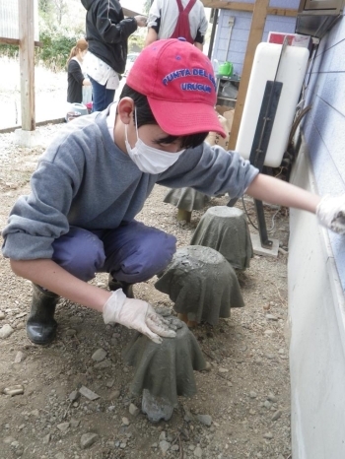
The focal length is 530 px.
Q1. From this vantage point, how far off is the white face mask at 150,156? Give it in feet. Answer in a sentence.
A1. From the lens, the white face mask at 150,156 is about 4.7ft away.

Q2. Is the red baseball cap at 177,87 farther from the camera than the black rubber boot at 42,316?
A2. No

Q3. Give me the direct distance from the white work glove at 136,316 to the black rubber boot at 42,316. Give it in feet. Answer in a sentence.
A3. Between the white work glove at 136,316 and the black rubber boot at 42,316, the distance is 1.5ft.

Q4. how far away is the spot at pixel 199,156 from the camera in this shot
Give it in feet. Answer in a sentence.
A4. The camera sees the spot at pixel 199,156 at a depth of 5.4ft.

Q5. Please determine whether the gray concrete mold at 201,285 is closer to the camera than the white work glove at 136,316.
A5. No

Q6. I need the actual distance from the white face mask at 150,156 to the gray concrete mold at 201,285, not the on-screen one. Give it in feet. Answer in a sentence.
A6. The segment joining the white face mask at 150,156 and the gray concrete mold at 201,285 has a length of 1.7ft.

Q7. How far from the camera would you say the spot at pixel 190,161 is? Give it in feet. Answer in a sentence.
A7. The distance between the lens and the spot at pixel 190,161 is 5.4ft.

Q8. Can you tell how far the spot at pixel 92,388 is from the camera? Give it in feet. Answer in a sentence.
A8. The range from the camera to the spot at pixel 92,388 is 5.3ft.

